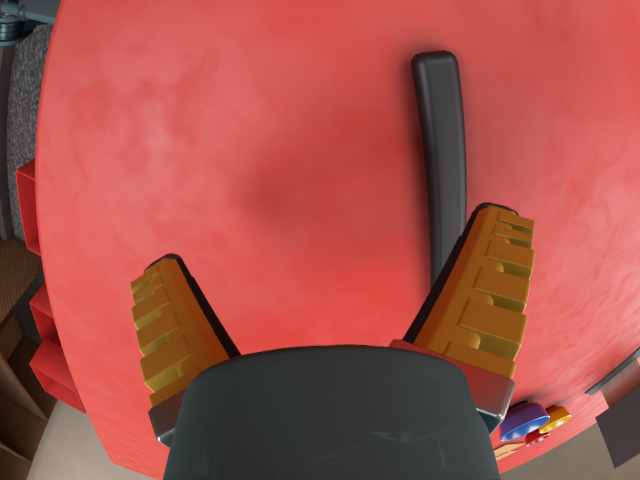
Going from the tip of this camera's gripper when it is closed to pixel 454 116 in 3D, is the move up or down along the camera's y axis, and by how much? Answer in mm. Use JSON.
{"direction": "up", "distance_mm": 62}

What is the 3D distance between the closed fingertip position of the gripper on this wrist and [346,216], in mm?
48

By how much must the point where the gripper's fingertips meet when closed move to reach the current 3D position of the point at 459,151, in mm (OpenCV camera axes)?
(61, -48, 8)

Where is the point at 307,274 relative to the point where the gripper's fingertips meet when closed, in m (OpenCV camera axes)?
(-0.010, 0.013, 0.065)

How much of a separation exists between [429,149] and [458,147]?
0.014 m

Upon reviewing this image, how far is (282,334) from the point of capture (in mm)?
217

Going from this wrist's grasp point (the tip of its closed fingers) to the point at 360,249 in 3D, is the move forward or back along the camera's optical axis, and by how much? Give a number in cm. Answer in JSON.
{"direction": "forward", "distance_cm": 5.5}

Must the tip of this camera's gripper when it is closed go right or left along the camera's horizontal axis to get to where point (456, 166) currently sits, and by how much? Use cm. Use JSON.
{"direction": "right", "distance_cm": 6.1}

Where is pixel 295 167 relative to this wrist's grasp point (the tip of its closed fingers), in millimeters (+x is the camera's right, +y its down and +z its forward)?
(-14, -43, 27)

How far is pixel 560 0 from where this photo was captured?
85mm

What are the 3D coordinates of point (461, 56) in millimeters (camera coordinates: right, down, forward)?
(64, -83, 111)

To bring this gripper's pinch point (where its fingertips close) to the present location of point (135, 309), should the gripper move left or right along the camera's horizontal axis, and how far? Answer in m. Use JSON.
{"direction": "left", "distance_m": 0.064}

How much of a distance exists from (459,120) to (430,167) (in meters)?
0.026

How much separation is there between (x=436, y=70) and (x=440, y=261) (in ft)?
0.333

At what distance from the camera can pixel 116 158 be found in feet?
0.454

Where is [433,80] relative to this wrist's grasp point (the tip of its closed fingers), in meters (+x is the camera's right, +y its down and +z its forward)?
(0.044, -0.074, -0.009)

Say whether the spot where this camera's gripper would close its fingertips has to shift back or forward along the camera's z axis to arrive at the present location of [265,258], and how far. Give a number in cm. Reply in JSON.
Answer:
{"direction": "forward", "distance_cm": 5.9}

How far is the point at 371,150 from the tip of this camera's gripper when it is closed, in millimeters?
59

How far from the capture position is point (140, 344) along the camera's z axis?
73 millimetres

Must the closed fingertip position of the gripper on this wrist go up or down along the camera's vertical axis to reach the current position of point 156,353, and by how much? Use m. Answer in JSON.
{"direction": "down", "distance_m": 0.022}
